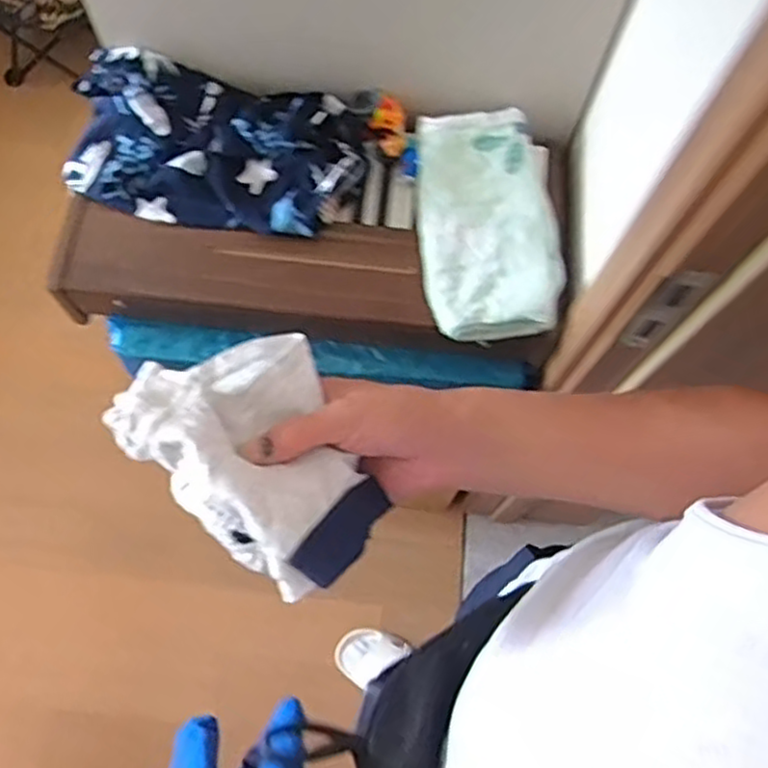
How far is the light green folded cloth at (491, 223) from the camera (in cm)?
82.5
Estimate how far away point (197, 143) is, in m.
0.805
